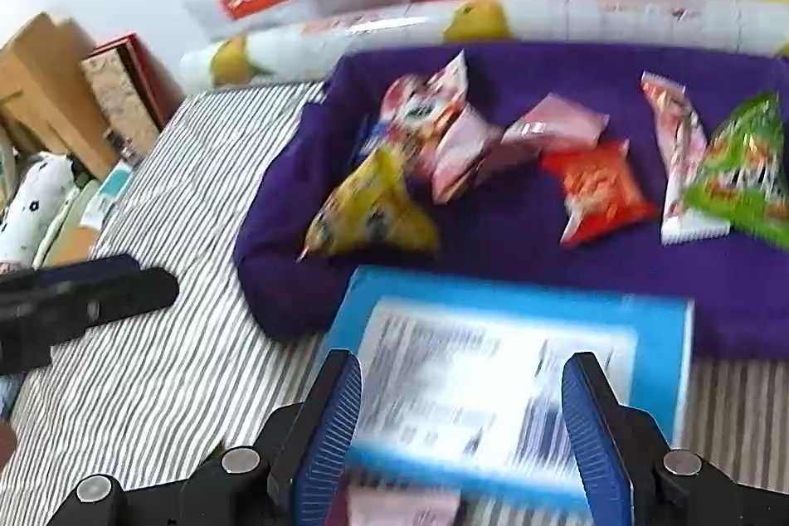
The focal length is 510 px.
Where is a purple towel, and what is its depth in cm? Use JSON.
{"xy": [762, 299], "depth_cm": 21.1}
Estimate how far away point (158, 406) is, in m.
0.29
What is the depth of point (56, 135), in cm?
84.1
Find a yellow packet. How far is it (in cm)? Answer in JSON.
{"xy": [370, 210], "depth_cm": 28.2}
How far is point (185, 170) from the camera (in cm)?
43.1
